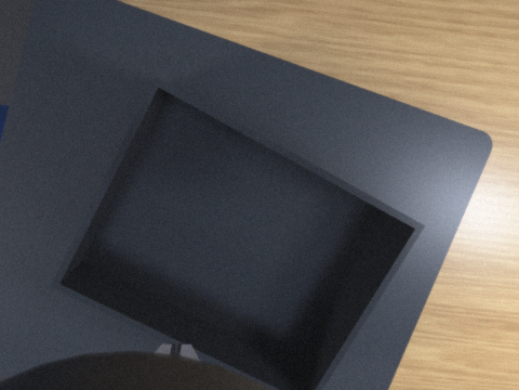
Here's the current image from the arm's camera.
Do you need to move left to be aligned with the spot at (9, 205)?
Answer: Yes.
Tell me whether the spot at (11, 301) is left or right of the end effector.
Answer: Left.
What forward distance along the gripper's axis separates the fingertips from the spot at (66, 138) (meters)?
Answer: ~0.330 m.
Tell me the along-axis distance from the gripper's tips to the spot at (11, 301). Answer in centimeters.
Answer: ~33.0 cm.
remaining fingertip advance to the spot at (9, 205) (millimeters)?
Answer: ~330 mm.
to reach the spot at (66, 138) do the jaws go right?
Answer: No.
